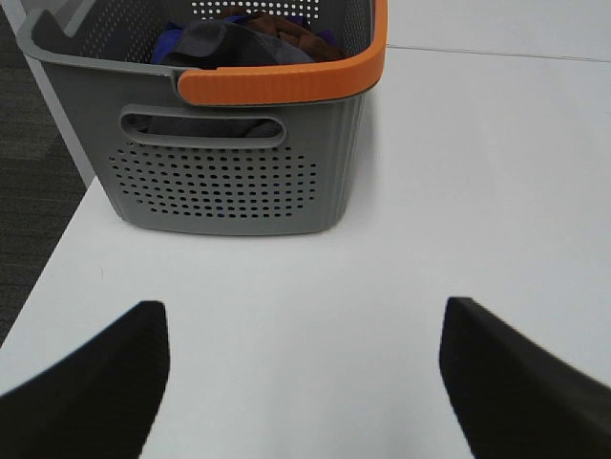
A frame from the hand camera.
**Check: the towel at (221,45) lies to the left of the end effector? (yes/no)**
Yes.

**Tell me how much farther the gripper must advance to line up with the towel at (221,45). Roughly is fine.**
Roughly 43 cm.

